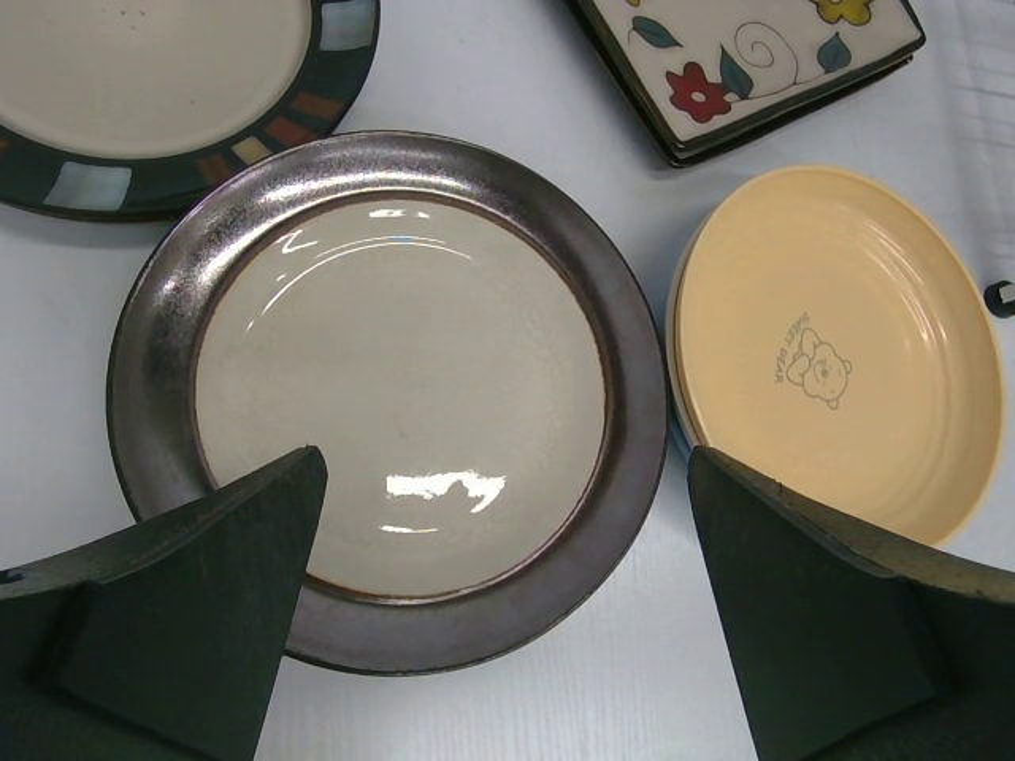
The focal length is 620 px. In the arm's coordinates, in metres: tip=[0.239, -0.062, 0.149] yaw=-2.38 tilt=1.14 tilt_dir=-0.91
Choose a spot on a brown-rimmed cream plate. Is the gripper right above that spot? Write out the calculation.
Brown-rimmed cream plate: at (397, 381)
Spot straight below the gripper: (450, 498)
Error right in the picture ≈ -0.025 m
Error up in the picture ≈ 0.050 m
Picture right, in the arm's axes = (cos(yaw), sin(yaw)) = (cos(-2.38), sin(-2.38)) = (-0.724, -0.690)
Picture up, in the arm's axes = (-sin(yaw), cos(yaw)) = (0.690, -0.724)
Move = error right × picture right + error up × picture up = -0.025 × (-0.724, -0.690) + 0.050 × (0.690, -0.724) = (0.053, -0.019) m
Goal = tip + move = (0.239, -0.062) + (0.053, -0.019) = (0.292, -0.081) m
Length of the move = √(0.053² + (-0.019)²) = 0.056 m
Lined up (within 0.02 m)? 0.056 ≥ 0.02, so no
